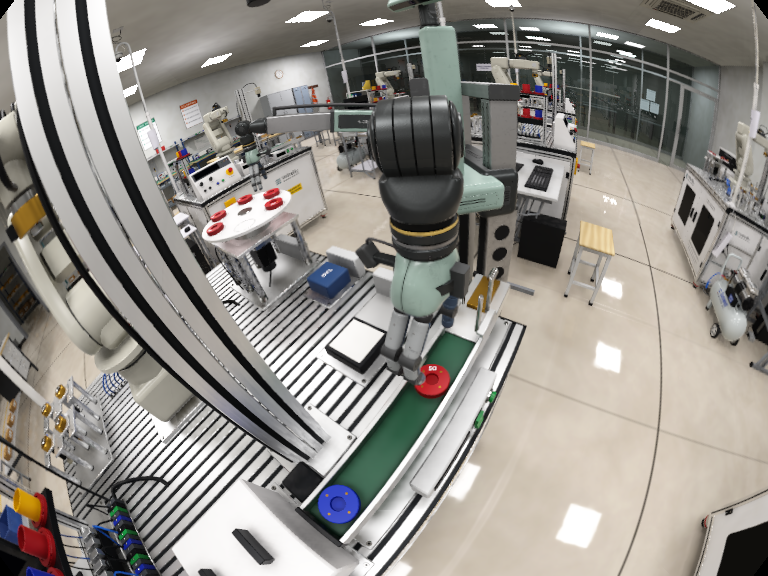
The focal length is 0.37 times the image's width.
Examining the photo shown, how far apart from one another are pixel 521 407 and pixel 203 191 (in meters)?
2.67

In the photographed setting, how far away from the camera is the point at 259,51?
15.613 feet

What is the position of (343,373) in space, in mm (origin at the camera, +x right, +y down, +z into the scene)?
(-88, 186, 591)

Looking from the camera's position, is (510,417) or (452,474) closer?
(452,474)

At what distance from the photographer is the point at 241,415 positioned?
0.29 metres

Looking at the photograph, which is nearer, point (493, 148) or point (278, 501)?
point (278, 501)

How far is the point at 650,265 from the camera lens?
1.76 meters

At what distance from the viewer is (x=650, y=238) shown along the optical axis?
2.03 meters

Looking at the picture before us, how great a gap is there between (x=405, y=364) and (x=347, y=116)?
38.16 inches

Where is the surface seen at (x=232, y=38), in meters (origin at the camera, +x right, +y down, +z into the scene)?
(-2.688, -4.426, 3.085)

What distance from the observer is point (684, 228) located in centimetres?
170.4

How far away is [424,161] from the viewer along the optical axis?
0.17m

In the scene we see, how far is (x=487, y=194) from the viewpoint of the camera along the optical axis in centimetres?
74.7

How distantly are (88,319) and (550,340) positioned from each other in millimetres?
1982

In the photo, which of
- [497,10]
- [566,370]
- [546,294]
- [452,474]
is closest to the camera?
[452,474]

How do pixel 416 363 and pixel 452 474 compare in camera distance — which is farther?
pixel 452 474

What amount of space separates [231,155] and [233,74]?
6.04 metres

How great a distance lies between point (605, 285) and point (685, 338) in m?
0.81

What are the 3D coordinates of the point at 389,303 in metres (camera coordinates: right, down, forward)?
(0.014, 0.040, 0.730)

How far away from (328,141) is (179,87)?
176.22 inches

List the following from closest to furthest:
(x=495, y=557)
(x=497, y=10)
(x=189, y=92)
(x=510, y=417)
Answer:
(x=495, y=557) → (x=510, y=417) → (x=497, y=10) → (x=189, y=92)

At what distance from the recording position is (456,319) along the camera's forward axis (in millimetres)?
510

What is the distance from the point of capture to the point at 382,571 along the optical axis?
28.8 centimetres
